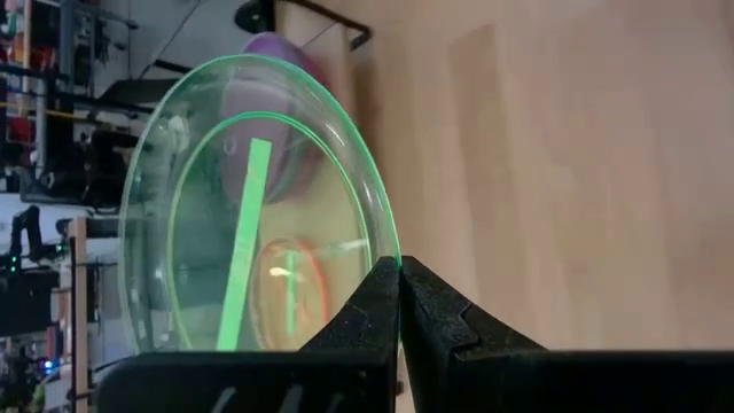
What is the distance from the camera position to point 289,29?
547 mm

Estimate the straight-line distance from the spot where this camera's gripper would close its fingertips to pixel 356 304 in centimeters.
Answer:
3.8

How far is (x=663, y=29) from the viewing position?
0.24 m

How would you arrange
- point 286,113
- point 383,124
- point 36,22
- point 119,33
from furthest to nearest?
1. point 119,33
2. point 36,22
3. point 383,124
4. point 286,113

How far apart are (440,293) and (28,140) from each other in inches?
107.26

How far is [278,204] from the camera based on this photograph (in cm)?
17.1

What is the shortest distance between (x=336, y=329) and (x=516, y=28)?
32.3 centimetres

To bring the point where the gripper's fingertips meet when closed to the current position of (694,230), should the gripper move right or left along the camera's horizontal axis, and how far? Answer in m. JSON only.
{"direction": "right", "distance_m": 0.189}

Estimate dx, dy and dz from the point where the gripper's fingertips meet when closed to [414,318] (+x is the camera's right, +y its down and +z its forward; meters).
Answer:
(0.000, 0.005, -0.027)

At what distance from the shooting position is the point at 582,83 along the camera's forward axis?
27.1 centimetres

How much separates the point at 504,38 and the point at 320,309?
277 mm

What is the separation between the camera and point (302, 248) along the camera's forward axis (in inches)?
6.65

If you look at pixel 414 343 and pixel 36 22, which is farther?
pixel 36 22

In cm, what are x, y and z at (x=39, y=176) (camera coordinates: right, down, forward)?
(-179.3, -18.5, 199.5)

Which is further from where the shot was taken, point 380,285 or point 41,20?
point 41,20

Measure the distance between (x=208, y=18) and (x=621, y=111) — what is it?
132.28 inches

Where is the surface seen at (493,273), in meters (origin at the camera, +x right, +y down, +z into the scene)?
(0.106, 0.054, 0.319)

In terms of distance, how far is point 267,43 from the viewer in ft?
1.29

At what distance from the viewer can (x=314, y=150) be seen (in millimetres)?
161

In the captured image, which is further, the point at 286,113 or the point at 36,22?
the point at 36,22

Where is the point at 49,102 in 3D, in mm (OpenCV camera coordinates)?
(-1777, -597, 2041)

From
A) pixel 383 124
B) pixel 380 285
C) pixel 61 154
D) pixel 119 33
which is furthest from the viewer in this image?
pixel 119 33

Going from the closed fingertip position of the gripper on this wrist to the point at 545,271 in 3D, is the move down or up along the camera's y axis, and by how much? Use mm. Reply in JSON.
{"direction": "down", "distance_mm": 28}

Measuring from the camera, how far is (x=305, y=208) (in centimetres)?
16.7

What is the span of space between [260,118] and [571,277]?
243 mm

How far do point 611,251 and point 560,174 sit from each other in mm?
65

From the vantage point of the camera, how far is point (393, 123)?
403mm
